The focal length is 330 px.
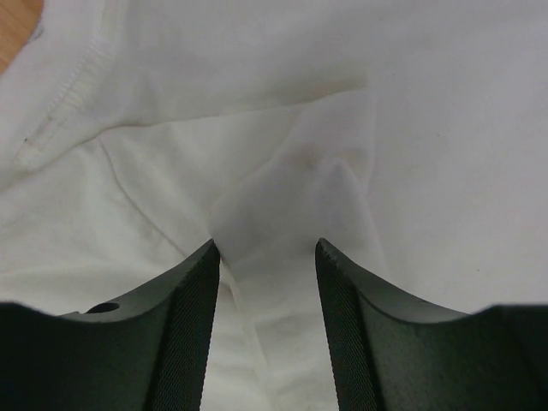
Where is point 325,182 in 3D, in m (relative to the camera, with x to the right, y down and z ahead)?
(0.024, -0.009, 0.143)

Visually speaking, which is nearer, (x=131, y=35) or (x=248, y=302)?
(x=131, y=35)

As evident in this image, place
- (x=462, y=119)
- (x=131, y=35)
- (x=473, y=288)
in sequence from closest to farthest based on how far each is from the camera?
(x=131, y=35) → (x=462, y=119) → (x=473, y=288)

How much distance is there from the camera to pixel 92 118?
0.14 metres

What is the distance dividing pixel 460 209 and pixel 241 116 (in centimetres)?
11.6

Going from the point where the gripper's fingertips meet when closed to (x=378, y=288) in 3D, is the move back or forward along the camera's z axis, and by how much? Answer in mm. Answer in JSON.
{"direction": "back", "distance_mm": 59}

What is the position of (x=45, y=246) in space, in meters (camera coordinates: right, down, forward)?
(-0.104, 0.020, 0.152)

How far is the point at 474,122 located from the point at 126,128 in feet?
0.51

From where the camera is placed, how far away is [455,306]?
0.581ft

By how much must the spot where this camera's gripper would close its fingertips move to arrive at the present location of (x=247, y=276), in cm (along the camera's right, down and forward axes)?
(-0.9, 1.3, 0.5)

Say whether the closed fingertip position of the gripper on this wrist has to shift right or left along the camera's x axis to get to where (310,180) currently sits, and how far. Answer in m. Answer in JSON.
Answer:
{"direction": "right", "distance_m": 0.018}

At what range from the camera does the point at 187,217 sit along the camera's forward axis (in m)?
0.15

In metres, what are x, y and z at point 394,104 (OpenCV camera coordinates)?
(0.055, -0.044, 0.147)

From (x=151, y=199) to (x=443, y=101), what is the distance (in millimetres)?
139

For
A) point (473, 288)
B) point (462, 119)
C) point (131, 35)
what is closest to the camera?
point (131, 35)

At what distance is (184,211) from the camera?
153mm

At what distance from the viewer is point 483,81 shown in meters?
0.15

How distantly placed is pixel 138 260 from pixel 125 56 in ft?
0.30

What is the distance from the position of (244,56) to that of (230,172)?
1.93 inches

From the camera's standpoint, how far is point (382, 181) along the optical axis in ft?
0.51

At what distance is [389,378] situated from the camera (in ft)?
0.21

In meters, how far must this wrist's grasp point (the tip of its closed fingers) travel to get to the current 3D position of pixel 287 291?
0.03

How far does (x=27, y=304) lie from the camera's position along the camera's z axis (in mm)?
158

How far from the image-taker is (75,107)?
0.449ft

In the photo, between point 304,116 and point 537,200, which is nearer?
point 304,116

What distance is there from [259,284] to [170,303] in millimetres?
80

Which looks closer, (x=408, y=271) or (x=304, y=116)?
(x=304, y=116)
